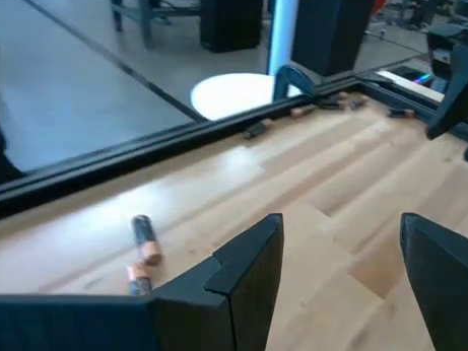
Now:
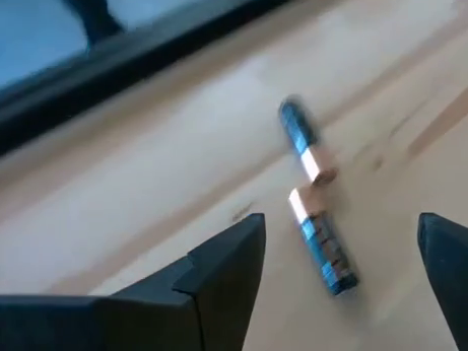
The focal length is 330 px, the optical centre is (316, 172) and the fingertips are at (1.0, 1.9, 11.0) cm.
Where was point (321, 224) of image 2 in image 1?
[145, 284]
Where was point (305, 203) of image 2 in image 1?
[136, 270]
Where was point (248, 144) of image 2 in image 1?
[106, 243]
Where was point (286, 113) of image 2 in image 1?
[135, 224]
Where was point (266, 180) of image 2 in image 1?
[115, 264]
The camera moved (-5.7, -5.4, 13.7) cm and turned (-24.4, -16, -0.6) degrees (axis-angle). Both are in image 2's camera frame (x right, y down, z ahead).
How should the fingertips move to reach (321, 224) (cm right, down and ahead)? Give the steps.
Match in image 1: (145, 284)
Lens distortion: small
Corrected for the turn = (145, 284) rotated by (24.4, 16, 0.6) degrees = (255, 134)
Shift in y = 134 - 224 = -90 px
Pixels from centre = 134 - 172 = -38 px
Depth = (focal length · move down - pixels from centre · move ahead) / shift = (330 · (-5.4) - (-38) · 13.7) / (-90) = (-1782 - (-520.6)) / (-90) = -1261.4 / (-90) = 14.0 cm
Right of the camera = (x - centre x) · depth / focal length = (321 - 316) · 14.0 / 330 = 0.2 cm
Down from the camera = (y - centre y) · depth / focal length = (224 - 172) · 14.0 / 330 = 2.2 cm
Offset = (right, down, depth) - fingertips = (0.2, 2.2, 14.0) - (1.0, 1.9, 11.0) = (-0.8, 0.3, 3.0) cm
Between the fingers? no
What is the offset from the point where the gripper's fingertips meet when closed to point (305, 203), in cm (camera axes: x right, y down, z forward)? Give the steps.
Match in image 1: (136, 270)
Lens distortion: small
Corrected for the turn = (136, 270) rotated by (24.4, 16, 0.6) degrees = (246, 122)
Shift in y = 122 - 203 = -81 px
Pixels from centre = 122 - 172 = -50 px
Depth = (focal length · move down - pixels from centre · move ahead) / shift = (330 · (-5.4) - (-50) · 13.7) / (-81) = (-1782 - (-685)) / (-81) = -1097 / (-81) = 13.5 cm
Right of the camera = (x - centre x) · depth / focal length = (305 - 316) · 13.5 / 330 = -0.5 cm
Down from the camera = (y - centre y) · depth / focal length = (203 - 172) · 13.5 / 330 = 1.3 cm
Offset = (right, down, depth) - fingertips = (-0.5, 1.3, 13.5) - (1.0, 1.9, 11.0) = (-1.5, -0.6, 2.5) cm
Between the fingers? no
